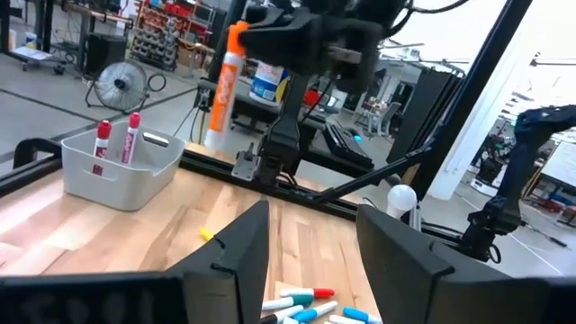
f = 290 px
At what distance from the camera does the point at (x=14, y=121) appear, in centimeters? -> Somewhere near 227.6 cm.
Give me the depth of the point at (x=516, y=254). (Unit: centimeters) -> 320.5 cm.
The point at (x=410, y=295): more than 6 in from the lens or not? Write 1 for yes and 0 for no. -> 0
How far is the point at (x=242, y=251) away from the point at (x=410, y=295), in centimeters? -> About 4.2 cm.
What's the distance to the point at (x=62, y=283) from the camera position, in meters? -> The point at (x=62, y=283) sits about 0.035 m away.
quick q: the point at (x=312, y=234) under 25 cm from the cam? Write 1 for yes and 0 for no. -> 0
